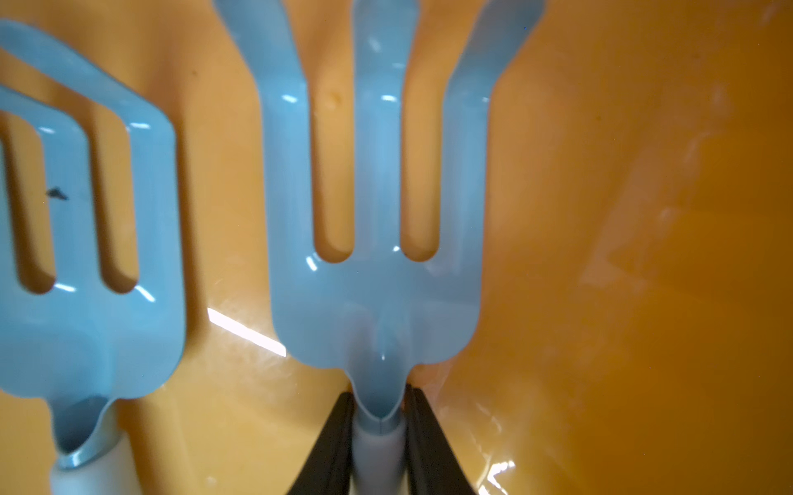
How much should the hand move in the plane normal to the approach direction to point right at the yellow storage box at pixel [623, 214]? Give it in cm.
Move the gripper 7.6 centimeters to the right and 5.7 centimeters up.

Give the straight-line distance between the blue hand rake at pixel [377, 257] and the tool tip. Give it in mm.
Distance is 49 millimeters.

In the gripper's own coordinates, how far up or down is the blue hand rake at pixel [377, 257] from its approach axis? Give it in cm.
For the arm to point straight at the blue hand rake at pixel [377, 257], its up/down shift in gripper coordinates is 4.7 centimeters up.

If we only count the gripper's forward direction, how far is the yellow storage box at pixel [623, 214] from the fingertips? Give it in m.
Looks like 0.023 meters.

